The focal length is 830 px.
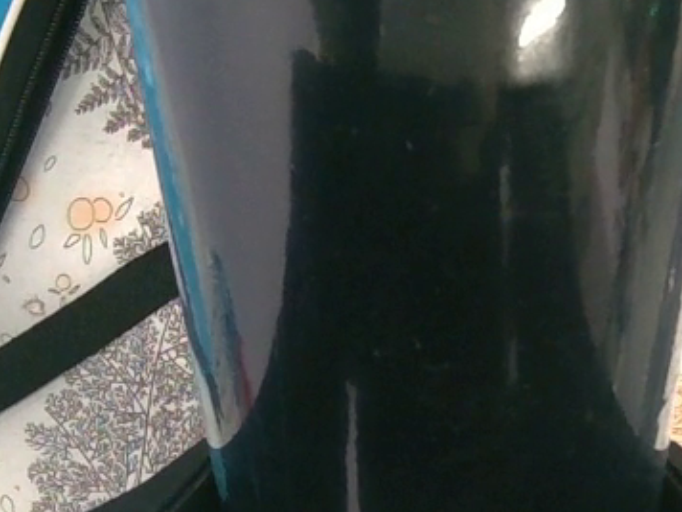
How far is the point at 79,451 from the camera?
30.2cm

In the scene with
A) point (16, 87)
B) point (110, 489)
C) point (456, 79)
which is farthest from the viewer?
point (110, 489)

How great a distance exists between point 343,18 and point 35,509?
28.3cm

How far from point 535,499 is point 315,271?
3.4cm

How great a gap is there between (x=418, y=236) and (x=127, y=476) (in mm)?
251

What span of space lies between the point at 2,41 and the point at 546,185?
239 mm

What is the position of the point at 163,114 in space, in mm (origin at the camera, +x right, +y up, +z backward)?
(-17, 14, -86)

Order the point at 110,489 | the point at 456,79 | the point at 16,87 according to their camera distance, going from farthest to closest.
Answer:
the point at 110,489 > the point at 16,87 > the point at 456,79

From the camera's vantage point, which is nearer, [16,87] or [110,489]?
[16,87]

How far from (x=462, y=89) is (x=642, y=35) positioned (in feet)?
0.056

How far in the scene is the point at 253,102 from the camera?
7.6 centimetres

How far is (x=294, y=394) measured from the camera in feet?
0.283

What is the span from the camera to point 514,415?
0.081 m

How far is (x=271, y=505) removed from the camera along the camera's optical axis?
3.78 inches

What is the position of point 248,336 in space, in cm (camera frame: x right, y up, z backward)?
(-0.9, -0.9, -8.8)

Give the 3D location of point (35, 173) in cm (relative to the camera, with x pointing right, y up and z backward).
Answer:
(-10.4, 2.7, -30.5)

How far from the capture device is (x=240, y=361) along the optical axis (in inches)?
3.54

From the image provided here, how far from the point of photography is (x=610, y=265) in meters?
0.078

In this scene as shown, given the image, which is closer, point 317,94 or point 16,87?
point 317,94

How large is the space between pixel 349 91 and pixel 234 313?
0.028 meters

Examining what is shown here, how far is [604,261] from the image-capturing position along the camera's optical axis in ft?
0.255

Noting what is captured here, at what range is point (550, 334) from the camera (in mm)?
79

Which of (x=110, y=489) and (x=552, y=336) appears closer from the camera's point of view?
(x=552, y=336)
